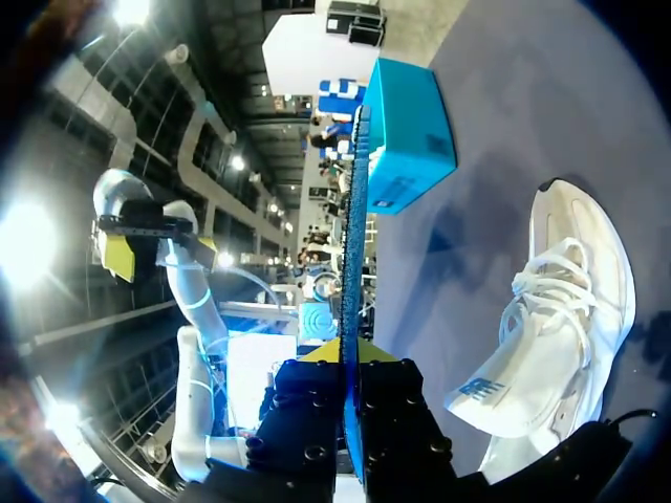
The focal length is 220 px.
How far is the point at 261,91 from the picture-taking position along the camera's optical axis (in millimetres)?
4797

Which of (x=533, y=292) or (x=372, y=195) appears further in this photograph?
(x=372, y=195)

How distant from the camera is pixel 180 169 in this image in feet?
13.118

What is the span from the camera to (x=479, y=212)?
29.6 cm

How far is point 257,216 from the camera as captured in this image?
7176 mm

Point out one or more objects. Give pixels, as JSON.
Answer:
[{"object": "insole", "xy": [356, 200]}, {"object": "shoe", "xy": [561, 315]}]

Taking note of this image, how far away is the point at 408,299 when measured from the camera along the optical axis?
0.569m

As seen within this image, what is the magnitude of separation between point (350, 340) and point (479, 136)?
0.357 m

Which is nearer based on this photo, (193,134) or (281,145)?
(193,134)

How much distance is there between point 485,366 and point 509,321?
4.7 centimetres

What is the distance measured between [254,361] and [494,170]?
202.6cm

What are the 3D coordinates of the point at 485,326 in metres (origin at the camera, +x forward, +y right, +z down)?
(0.268, 0.198, 0.100)

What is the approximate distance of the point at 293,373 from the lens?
0.260ft

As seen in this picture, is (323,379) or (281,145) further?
(281,145)

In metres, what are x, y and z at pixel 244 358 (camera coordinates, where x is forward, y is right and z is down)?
(1.634, -0.925, 0.889)

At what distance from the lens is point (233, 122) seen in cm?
543.9

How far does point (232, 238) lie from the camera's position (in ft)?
22.274

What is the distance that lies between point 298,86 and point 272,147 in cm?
307.2
